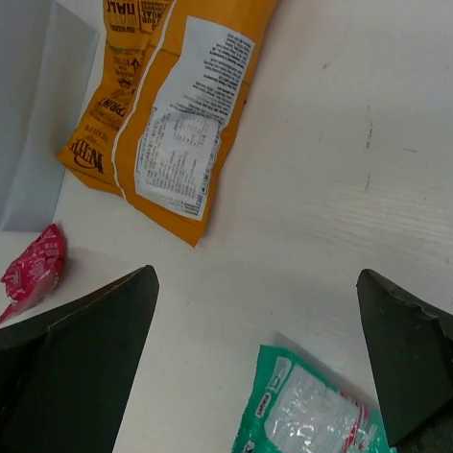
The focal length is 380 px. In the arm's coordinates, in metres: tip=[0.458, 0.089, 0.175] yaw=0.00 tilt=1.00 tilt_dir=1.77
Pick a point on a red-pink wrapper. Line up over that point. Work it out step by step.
Red-pink wrapper: pixel (33, 275)
Going straight down, the gripper lands at: (323, 272)
Offset right in the picture ~ -0.266 m
Offset up in the picture ~ -0.007 m
Picture right, in the arm's axes = (cos(yaw), sin(yaw)) = (cos(0.00), sin(0.00)) = (1.000, 0.000)
Picture up, in the arm's axes = (-sin(yaw), cos(yaw)) = (0.000, 1.000)
Move = offset right * picture right + offset up * picture up = -0.266 * (1.000, 0.000) + (-0.007) * (0.000, 1.000) = (-0.266, -0.007) m
New position = tip + move = (0.458, 0.089) + (-0.266, -0.007) = (0.192, 0.082) m
Length of the move = sqrt((-0.266)**2 + (-0.007)**2) = 0.266 m
Lined up before the move (within 0.02 m)? 0.266 >= 0.02, so no
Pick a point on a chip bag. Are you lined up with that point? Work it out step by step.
Chip bag: pixel (154, 136)
Going straight down, the gripper lands at: (323, 272)
Offset right in the picture ~ -0.126 m
Offset up in the picture ~ 0.105 m
Picture right, in the arm's axes = (cos(yaw), sin(yaw)) = (cos(0.00), sin(0.00)) = (1.000, 0.000)
Picture up, in the arm's axes = (-sin(yaw), cos(yaw)) = (0.000, 1.000)
Move = offset right * picture right + offset up * picture up = -0.126 * (1.000, 0.000) + 0.105 * (0.000, 1.000) = (-0.126, 0.105) m
New position = tip + move = (0.458, 0.089) + (-0.126, 0.105) = (0.332, 0.194) m
Length of the move = sqrt((-0.126)**2 + 0.105**2) = 0.164 m
Lined up (within 0.02 m)? 0.164 >= 0.02, so no
